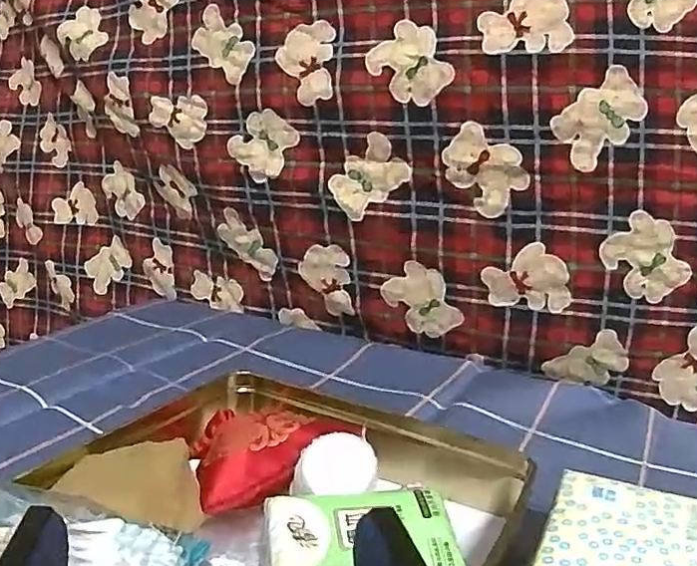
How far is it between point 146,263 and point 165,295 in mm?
47

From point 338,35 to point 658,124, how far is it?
10.60 inches

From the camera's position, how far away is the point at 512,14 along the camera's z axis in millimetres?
430

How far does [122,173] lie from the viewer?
0.691m

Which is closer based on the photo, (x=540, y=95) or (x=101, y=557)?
(x=101, y=557)

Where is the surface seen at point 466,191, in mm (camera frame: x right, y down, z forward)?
(97, -74, 489)

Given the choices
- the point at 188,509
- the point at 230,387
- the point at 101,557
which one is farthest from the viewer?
the point at 230,387

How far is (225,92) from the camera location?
0.558 m

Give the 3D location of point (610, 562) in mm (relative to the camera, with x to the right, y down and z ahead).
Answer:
(109, 103, 209)

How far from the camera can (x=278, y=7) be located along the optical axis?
0.513 metres

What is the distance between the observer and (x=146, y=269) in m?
0.713

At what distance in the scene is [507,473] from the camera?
29.4cm

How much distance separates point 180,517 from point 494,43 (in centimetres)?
39.3

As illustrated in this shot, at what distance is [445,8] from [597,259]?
0.225 m

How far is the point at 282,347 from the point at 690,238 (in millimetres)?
364

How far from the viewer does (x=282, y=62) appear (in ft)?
1.718

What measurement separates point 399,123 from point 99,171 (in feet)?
1.353

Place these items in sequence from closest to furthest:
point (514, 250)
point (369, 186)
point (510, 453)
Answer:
point (510, 453) → point (514, 250) → point (369, 186)

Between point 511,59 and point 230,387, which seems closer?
point 230,387

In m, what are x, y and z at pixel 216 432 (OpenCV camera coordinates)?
(-0.063, 0.073, 0.285)

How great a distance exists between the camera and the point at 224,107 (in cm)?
56.4

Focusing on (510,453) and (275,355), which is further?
(275,355)

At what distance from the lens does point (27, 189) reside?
76.3 centimetres
